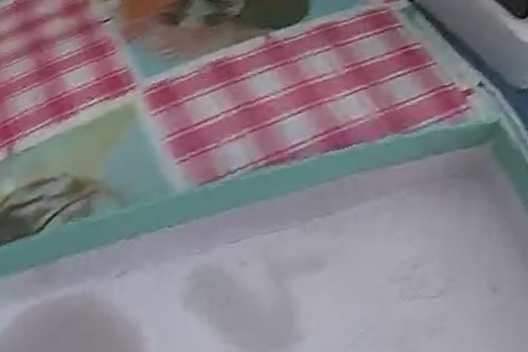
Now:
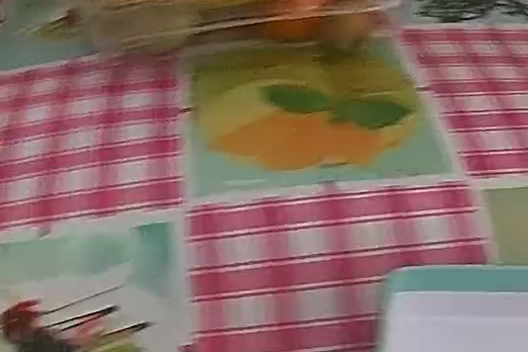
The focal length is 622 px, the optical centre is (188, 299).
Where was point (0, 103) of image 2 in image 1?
out of view
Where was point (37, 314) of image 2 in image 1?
out of view
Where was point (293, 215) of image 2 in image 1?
out of view
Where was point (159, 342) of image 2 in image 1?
out of view
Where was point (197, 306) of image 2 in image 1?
out of view
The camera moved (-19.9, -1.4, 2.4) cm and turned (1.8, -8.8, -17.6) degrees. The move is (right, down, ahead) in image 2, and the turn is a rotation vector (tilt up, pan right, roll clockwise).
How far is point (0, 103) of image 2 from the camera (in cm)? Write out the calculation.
Same point in image 1: out of view, so can't triangulate
Estimated depth ≈ 32.1 cm
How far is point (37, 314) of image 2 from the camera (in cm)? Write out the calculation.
Same point in image 1: out of view, so can't triangulate
Estimated depth ≈ 25.2 cm
